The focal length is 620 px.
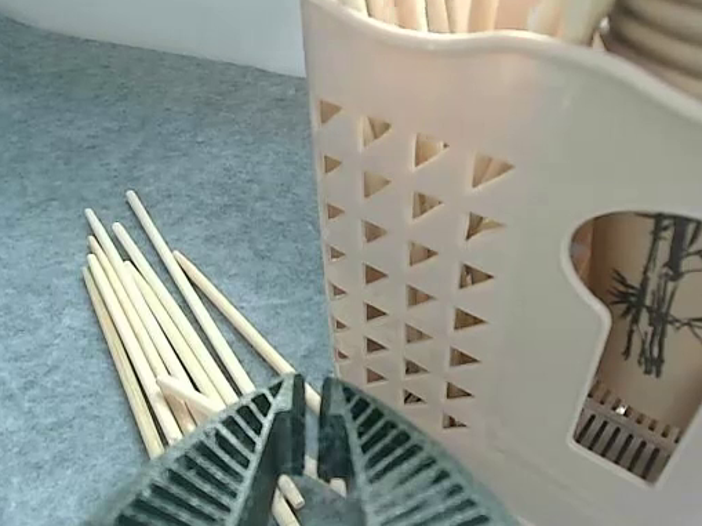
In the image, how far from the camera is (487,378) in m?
0.17

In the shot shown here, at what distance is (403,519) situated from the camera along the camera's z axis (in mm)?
86

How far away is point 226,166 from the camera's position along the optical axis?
0.39 m

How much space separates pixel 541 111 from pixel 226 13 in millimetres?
450

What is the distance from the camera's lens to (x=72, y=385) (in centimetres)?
25.1

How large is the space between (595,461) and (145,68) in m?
0.47

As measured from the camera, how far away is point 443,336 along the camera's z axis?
0.575ft

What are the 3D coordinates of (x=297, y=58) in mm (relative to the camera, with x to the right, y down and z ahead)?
(-44, -165, 506)

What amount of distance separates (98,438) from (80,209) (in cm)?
16.5

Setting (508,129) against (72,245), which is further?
(72,245)

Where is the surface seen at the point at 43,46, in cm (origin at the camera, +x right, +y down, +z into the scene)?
(-27.3, -19.2, 55.5)

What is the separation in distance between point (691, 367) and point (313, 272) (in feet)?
0.65

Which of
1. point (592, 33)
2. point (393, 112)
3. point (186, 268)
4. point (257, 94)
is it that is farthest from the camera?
point (257, 94)

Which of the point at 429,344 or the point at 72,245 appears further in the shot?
the point at 72,245

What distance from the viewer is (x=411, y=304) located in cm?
17.9

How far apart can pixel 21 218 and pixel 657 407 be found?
32.8 centimetres

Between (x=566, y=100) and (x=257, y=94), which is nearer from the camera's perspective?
(x=566, y=100)

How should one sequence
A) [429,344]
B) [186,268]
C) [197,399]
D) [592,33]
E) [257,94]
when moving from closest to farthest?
[592,33] → [429,344] → [197,399] → [186,268] → [257,94]

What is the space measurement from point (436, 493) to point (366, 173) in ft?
0.30

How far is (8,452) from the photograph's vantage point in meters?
0.23

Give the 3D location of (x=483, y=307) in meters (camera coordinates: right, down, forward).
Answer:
(0.034, 0.011, 0.158)

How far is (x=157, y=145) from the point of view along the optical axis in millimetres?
413

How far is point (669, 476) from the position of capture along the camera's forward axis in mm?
150
